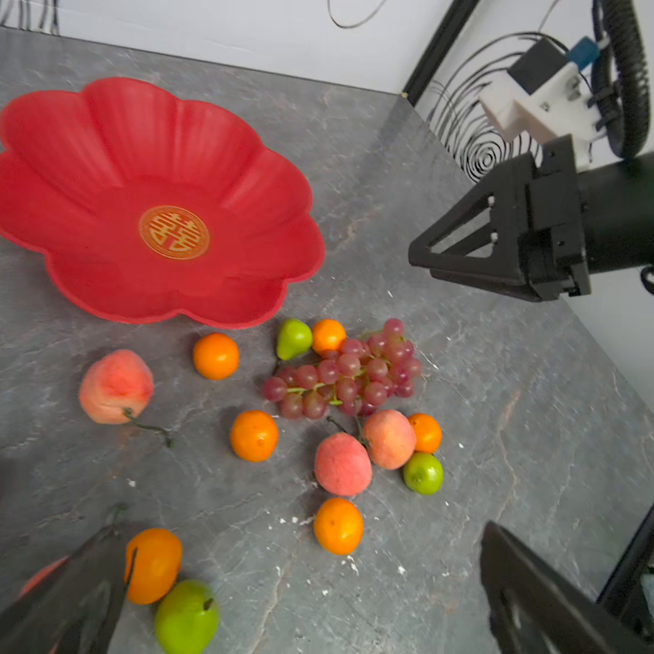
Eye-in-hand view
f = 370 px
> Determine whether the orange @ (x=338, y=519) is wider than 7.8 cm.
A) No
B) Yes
A
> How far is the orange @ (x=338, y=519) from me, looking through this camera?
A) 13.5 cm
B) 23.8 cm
B
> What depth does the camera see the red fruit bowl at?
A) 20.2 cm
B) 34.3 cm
B
